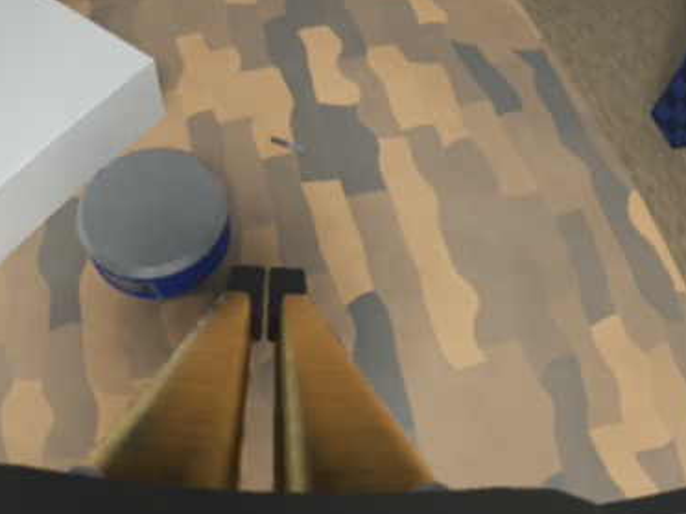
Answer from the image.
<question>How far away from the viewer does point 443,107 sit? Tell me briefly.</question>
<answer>Depth: 40.7cm.</answer>
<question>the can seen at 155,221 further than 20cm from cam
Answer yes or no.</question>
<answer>Yes</answer>
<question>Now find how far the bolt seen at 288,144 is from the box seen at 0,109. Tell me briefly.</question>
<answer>They're about 18.2cm apart.</answer>
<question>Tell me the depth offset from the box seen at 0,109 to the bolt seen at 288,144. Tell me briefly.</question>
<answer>It's 6.7cm farther away.</answer>
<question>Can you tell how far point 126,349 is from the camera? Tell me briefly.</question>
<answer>Maybe 30.6cm.</answer>
